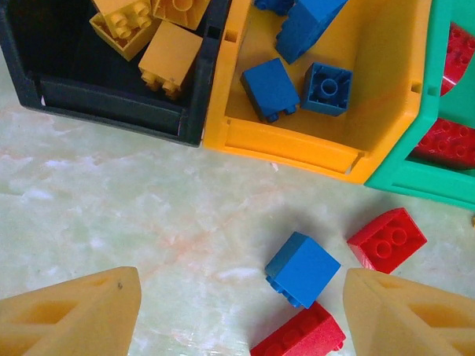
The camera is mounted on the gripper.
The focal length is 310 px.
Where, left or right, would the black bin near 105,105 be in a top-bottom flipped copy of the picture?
Left.
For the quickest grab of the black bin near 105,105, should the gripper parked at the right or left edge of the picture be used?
Left.
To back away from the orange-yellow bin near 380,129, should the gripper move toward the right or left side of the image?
Left.
